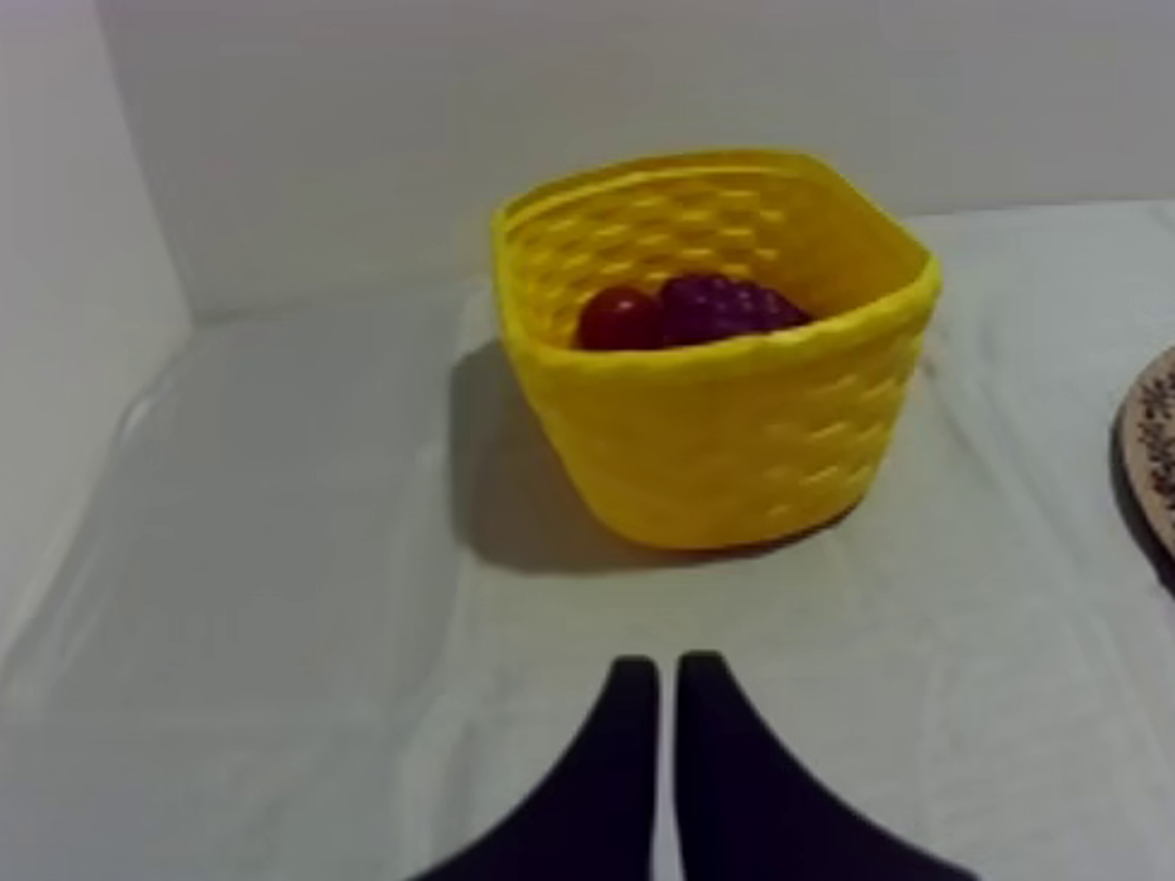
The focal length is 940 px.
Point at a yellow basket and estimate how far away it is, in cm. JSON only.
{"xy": [720, 440], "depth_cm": 37.5}
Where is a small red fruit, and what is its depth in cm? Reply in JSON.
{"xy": [618, 327], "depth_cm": 53.0}
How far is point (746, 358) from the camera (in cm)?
35.0
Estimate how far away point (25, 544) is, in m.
0.47
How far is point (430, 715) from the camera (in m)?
0.37
